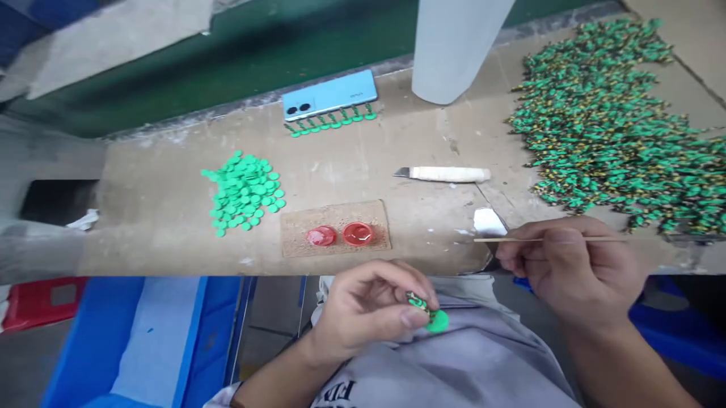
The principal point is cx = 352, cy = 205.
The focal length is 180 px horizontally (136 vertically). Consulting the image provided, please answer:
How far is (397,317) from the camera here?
0.112 meters

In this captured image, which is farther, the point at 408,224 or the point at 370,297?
the point at 408,224

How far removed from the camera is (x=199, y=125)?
371mm

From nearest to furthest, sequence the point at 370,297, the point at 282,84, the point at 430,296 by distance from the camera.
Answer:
the point at 430,296
the point at 370,297
the point at 282,84

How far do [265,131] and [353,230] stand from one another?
286 mm

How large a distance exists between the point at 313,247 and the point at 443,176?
0.710 feet

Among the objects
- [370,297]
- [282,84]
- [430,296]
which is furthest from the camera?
[282,84]

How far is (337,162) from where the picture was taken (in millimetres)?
277

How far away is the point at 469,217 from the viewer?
21.8cm

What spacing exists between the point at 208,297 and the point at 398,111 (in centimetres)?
67.0

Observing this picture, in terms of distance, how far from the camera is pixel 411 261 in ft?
0.731

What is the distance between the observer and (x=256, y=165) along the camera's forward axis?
0.308 metres

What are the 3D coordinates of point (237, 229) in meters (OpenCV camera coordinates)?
(-0.193, 0.053, 0.298)

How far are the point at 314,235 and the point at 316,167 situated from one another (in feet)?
0.480

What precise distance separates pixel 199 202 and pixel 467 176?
1.459 feet

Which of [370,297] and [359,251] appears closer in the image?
[370,297]

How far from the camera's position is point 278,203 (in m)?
0.285

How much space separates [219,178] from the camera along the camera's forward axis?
31.4cm

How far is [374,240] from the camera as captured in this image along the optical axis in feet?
0.770

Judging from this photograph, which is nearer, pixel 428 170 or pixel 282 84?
pixel 428 170

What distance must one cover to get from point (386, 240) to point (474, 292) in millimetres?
228

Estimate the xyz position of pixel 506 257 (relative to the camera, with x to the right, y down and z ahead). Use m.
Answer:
(0.144, 0.064, 0.165)

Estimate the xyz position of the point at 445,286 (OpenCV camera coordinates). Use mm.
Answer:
(171, 195, 321)
